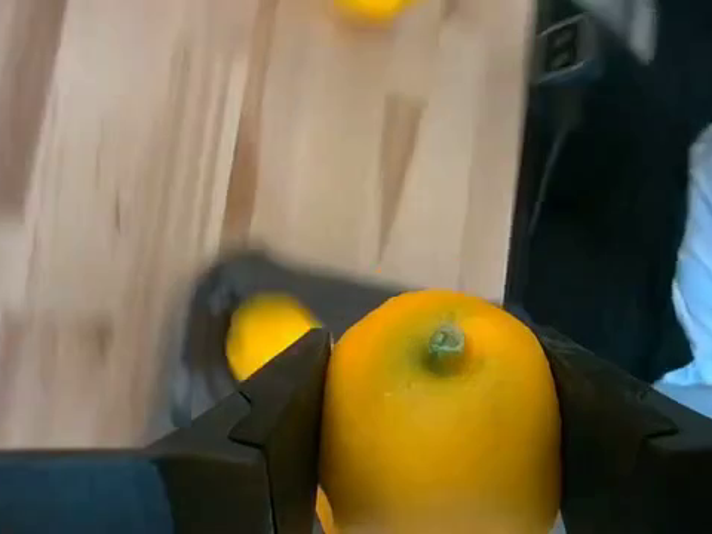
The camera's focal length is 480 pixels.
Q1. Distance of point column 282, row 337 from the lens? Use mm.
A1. 230 millimeters.

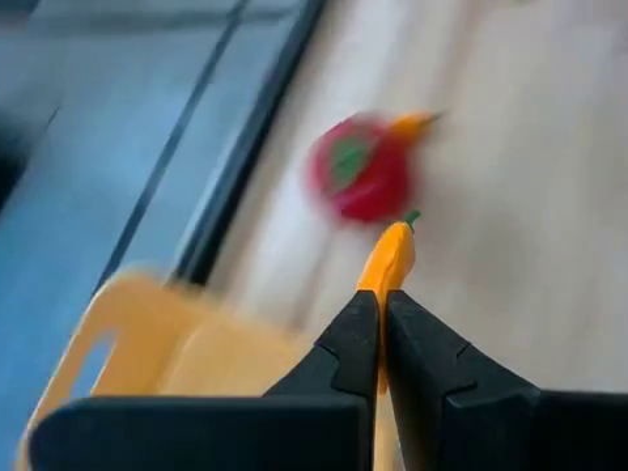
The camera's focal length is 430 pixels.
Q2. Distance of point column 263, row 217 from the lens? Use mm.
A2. 335 millimeters.

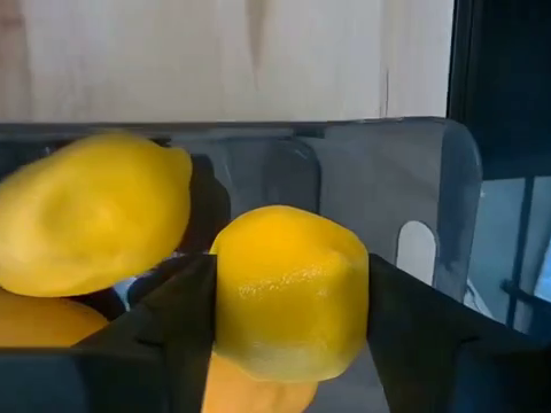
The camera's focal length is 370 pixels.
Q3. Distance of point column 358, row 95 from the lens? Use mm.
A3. 200 millimeters.

